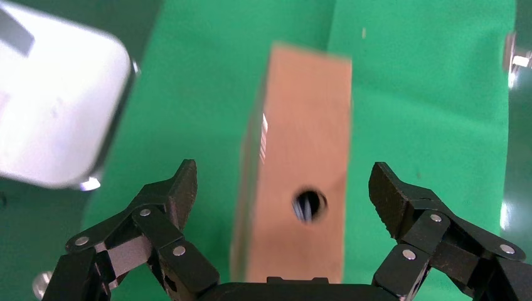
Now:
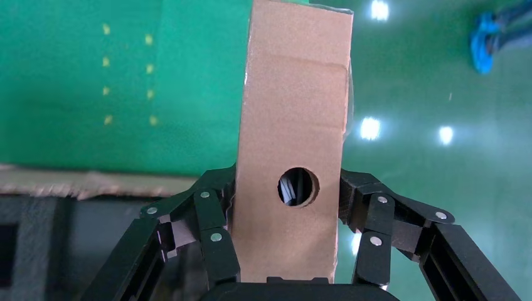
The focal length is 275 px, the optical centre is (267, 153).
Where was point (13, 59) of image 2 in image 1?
[147, 169]
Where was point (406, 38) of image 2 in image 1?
out of view
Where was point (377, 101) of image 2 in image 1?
out of view
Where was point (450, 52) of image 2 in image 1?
out of view
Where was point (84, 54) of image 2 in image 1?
[218, 163]
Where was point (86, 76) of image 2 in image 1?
[216, 191]
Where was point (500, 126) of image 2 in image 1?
out of view
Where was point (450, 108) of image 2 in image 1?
out of view
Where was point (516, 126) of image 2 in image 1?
out of view
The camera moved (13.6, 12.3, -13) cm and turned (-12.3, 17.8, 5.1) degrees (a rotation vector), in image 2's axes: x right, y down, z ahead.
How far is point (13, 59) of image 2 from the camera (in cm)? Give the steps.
Same point in image 1: (147, 169)
Lens distortion: small
Without the rotation = (147, 169) rotated by (12.3, -17.8, -5.1) degrees = (23, 124)
Disparity in y = 124 − 59 = 65 px
Pixels from centre = 124 − 153 = -29 px
Depth = (focal length × move down − pixels from centre × move ahead) ÷ disparity = (275 × 12.3 − (-29) × (-13)) ÷ 65 = (3382.5 − 377) ÷ 65 = 3005.5 ÷ 65 = 46.2 cm
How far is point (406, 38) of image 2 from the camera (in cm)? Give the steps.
Same point in image 1: out of view, so can't triangulate
Depth ≈ 71.8 cm
